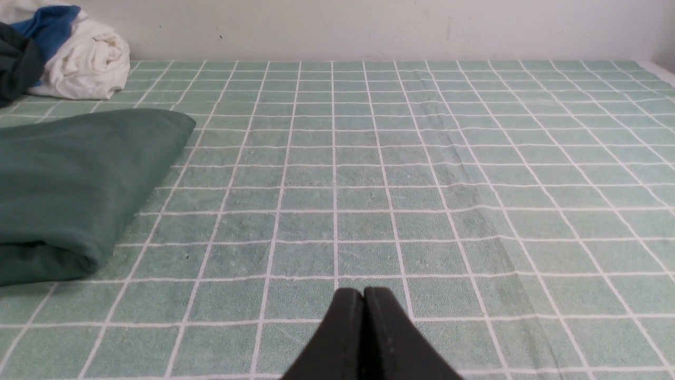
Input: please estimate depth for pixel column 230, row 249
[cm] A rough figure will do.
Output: Maybe 36 cm.
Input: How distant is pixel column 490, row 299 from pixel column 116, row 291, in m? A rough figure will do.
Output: About 0.25 m apart.
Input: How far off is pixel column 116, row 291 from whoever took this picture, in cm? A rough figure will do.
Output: It's roughly 33 cm from the lens.
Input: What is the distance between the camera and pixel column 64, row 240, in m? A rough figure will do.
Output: The depth is 0.31 m.
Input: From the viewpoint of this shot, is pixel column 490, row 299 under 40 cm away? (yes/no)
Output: yes
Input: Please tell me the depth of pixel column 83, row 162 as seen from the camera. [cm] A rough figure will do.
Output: The camera is 37 cm from pixel column 83, row 162.
